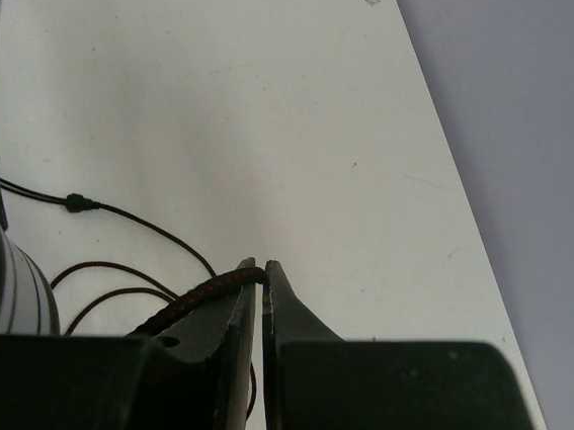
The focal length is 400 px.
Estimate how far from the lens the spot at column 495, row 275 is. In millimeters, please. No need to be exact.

About 545 mm.

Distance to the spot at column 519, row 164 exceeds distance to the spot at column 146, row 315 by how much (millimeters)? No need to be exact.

About 140 mm.

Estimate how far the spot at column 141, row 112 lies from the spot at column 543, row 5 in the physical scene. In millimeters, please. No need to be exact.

About 443 mm.

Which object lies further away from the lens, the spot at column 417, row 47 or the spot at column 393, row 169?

The spot at column 417, row 47.

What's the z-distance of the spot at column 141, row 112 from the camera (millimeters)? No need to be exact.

About 395 mm.

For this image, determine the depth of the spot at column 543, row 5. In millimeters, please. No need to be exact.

About 437 mm.

